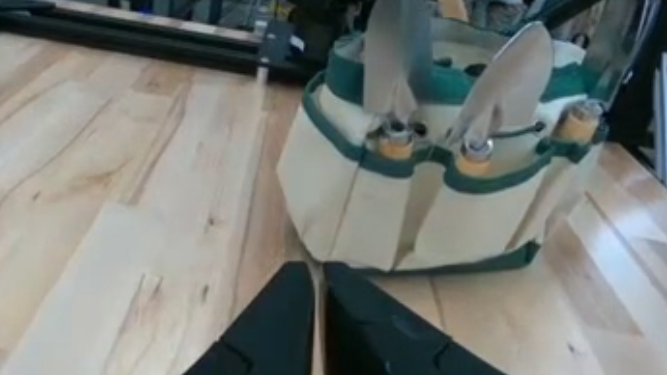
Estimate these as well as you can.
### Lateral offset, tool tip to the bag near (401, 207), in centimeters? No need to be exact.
Right by 7 centimeters

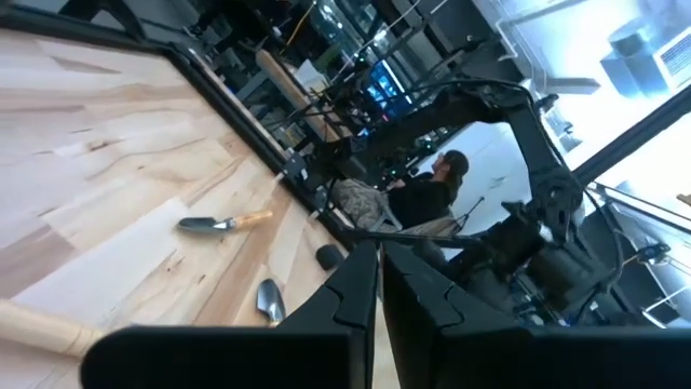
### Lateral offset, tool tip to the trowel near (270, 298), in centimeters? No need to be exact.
Left by 10 centimeters

